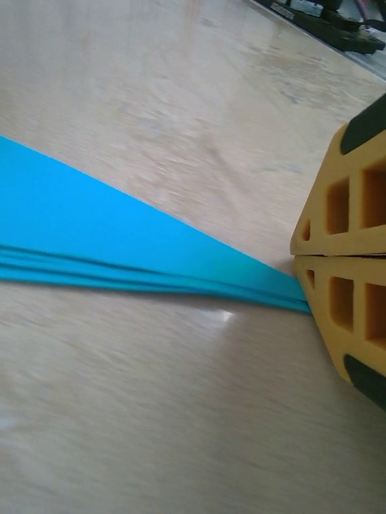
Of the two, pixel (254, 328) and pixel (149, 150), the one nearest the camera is pixel (254, 328).
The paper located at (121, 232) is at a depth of 8.7 centimetres.
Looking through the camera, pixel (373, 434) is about 6.4 centimetres away.
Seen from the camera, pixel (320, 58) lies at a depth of 26.5 centimetres.
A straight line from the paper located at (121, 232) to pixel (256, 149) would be 7.7 centimetres long.
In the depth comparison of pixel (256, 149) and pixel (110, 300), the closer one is pixel (110, 300).
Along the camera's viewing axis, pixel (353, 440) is 6.3 centimetres out.
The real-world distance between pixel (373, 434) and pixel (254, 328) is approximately 3.2 centimetres.
